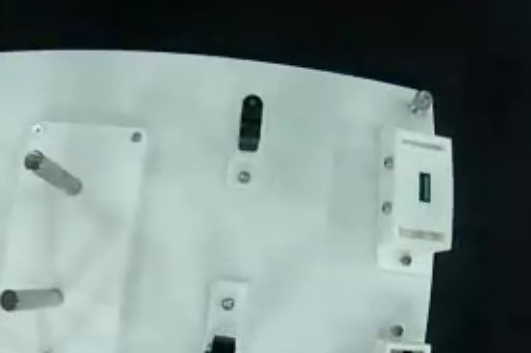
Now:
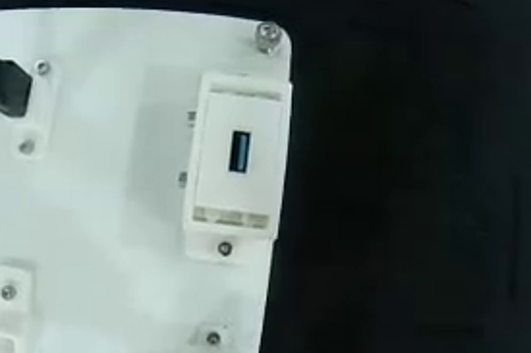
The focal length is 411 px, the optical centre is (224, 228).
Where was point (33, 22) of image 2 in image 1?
[225, 69]
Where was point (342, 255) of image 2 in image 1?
[473, 264]
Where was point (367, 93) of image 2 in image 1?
[480, 144]
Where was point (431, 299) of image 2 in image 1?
[528, 295]
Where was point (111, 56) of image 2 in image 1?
[305, 108]
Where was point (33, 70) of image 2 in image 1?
[237, 112]
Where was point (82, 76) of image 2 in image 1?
[283, 121]
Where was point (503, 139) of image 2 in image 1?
out of view
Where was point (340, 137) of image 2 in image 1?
[467, 177]
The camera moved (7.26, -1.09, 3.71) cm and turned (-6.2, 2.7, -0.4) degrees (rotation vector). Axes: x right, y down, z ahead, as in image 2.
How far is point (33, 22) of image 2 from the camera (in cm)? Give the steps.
Same point in image 1: (225, 69)
Lens distortion: too large to triangulate
Depth by eye ≈ 14.0 cm
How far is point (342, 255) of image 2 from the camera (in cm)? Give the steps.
Same point in image 1: (473, 264)
Lens distortion: too large to triangulate
Depth by eye ≈ 14.7 cm
